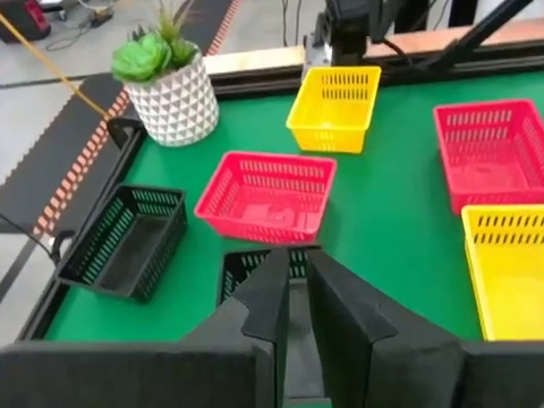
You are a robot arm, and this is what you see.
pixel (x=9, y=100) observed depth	113.6 in.
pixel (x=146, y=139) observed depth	26.2 in.
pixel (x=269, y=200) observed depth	20.1 in.
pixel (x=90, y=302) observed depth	18.1 in.
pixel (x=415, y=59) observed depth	25.3 in.
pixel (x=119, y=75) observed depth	21.3 in.
